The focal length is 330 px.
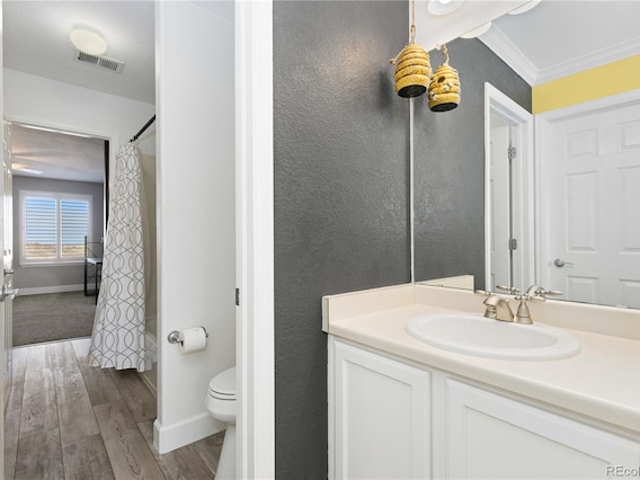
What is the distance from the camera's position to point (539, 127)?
3.82 feet

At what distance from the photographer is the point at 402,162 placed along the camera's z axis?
4.86 feet

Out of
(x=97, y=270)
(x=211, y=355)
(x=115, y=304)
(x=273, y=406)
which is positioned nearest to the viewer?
(x=273, y=406)

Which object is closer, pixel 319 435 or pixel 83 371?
pixel 319 435

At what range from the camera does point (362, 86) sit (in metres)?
1.32

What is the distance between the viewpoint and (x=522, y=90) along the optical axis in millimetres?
1214

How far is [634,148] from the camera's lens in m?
0.94

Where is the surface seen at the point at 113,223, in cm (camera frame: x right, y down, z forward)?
(-162, -13, 255)

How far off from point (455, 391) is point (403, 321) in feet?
1.21

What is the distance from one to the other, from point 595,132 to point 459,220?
54cm

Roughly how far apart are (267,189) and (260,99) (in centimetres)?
28

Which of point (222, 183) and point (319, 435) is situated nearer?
point (319, 435)

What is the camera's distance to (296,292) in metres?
1.11

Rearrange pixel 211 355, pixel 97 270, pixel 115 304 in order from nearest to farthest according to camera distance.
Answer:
pixel 211 355 < pixel 115 304 < pixel 97 270

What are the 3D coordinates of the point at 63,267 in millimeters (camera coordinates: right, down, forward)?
(-5506, 591, 7001)

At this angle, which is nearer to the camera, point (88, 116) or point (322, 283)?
point (322, 283)

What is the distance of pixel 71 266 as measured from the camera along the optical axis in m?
7.12

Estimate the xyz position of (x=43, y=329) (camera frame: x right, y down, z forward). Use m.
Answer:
(-3.36, 1.09, 3.96)

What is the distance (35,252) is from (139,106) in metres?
5.27

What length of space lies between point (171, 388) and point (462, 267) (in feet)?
5.30

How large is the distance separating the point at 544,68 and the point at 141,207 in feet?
8.92

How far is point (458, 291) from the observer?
1337 mm

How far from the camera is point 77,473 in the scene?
5.06 ft
